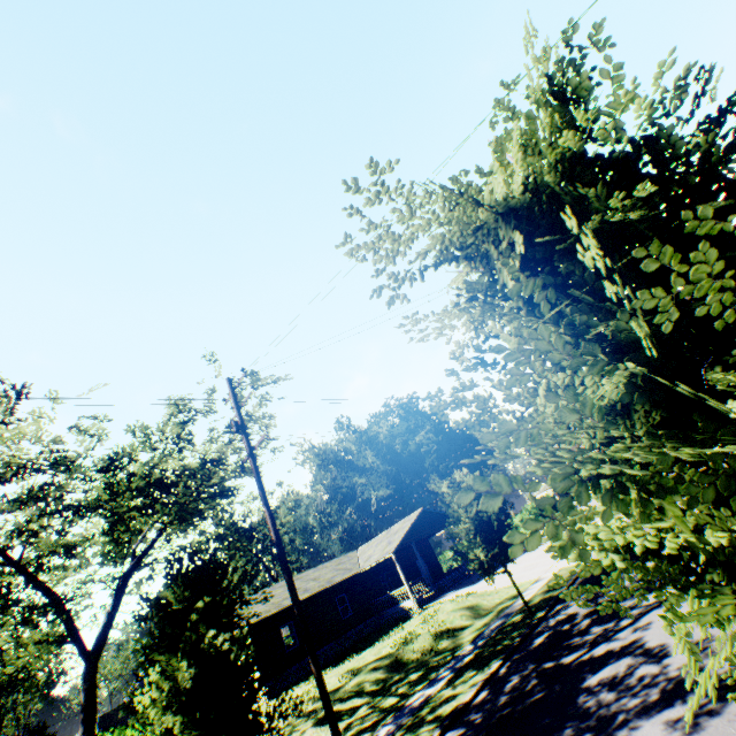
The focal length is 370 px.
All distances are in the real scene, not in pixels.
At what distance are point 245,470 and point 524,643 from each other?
1337 cm

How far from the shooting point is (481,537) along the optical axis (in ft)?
49.8

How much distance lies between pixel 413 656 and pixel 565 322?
20.8 m

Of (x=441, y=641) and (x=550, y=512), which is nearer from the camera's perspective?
(x=550, y=512)

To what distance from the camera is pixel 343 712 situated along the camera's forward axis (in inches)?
570

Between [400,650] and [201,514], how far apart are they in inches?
471

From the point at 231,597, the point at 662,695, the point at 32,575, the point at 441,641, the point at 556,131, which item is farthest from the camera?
the point at 441,641

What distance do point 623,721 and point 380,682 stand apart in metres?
12.6

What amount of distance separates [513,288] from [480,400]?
43.3 inches

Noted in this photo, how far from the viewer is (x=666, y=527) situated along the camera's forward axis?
83.3 inches

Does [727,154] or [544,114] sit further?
[544,114]

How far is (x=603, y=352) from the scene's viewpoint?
84.2 inches

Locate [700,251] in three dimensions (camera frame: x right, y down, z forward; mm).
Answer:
(1013, -355, 1120)

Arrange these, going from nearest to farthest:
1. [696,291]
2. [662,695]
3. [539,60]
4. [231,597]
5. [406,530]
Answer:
[696,291]
[539,60]
[662,695]
[231,597]
[406,530]

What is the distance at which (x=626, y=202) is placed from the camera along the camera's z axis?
1928 mm

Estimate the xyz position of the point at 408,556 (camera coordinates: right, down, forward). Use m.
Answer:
(3.98, 18.35, 35.91)

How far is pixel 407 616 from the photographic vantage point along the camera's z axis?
27781mm

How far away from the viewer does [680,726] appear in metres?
5.73

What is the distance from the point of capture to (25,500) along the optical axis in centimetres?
1193

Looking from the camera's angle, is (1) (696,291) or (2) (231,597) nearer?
(1) (696,291)

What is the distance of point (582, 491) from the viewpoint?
5.90ft

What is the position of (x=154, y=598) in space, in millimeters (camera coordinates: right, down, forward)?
(-5000, 5404, 8625)

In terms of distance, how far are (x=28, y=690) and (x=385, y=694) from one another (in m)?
90.0
